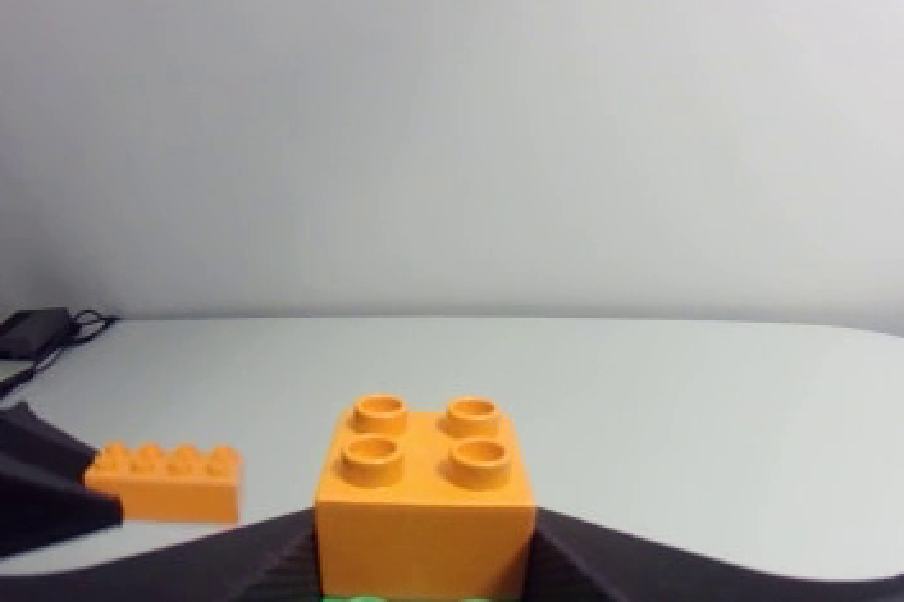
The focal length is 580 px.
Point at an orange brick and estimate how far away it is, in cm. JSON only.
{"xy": [428, 511], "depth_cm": 8.5}
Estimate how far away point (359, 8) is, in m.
0.553
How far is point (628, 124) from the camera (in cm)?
53.9
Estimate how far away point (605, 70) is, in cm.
51.4
